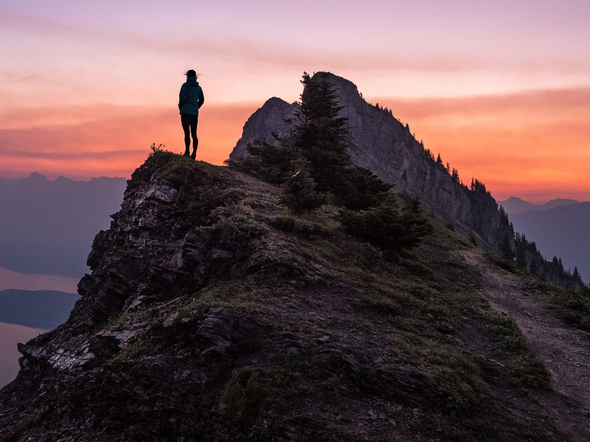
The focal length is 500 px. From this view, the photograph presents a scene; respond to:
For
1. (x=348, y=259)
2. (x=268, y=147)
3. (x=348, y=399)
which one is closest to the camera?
(x=348, y=399)

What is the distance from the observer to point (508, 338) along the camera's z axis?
16179 millimetres

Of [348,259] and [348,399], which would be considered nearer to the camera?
[348,399]

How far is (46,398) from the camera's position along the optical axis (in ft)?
52.8

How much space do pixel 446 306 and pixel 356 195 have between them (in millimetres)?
11709

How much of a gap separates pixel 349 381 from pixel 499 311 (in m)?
8.55

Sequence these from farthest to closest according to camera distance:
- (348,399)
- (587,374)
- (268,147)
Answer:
(268,147) > (587,374) > (348,399)

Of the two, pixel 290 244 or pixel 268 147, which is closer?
pixel 290 244

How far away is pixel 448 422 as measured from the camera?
37.9ft

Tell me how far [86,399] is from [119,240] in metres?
10.5

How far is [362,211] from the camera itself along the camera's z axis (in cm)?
2148

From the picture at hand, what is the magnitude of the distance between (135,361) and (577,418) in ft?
35.4

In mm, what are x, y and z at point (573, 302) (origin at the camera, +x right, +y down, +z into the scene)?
(10172, 3039, 20767)

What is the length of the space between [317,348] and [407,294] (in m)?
5.76

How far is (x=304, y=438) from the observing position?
10.5m

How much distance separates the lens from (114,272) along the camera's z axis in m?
21.2

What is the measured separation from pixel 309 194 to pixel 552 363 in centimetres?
1040

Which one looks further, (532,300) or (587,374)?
(532,300)

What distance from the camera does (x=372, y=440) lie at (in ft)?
34.5

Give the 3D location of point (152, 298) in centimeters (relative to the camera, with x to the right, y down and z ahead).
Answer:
(-544, 295, 1859)

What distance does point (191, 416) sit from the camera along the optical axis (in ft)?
38.3

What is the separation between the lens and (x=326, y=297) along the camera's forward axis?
15.6 m

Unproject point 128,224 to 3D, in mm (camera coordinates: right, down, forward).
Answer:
(-8145, 253, 23536)
